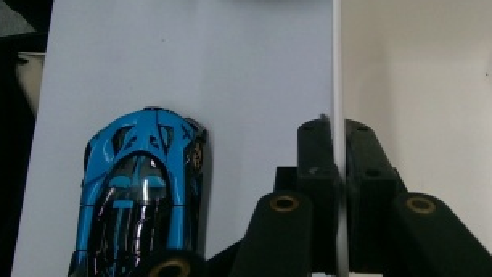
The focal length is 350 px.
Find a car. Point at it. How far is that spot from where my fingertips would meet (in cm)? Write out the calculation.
Where the fingertips would meet: at (324, 141), depth ≈ 11.2 cm
Car: at (142, 182), depth ≈ 20.3 cm
Ahead = object depth - fingertip depth = 20.3 - 11.2 = 9.1 cm
Right of the fingertips ≈ -9.9 cm
Down from the fingertips ≈ 3.0 cm
Straight-line distance = sqrt(ahead^2 + right^2 + down^2) = sqrt(9.1^2 + (-9.9)^2 + 3.0^2) = 13.8 cm
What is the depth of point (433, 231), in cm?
6.4
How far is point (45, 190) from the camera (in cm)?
22.8
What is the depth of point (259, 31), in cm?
25.4
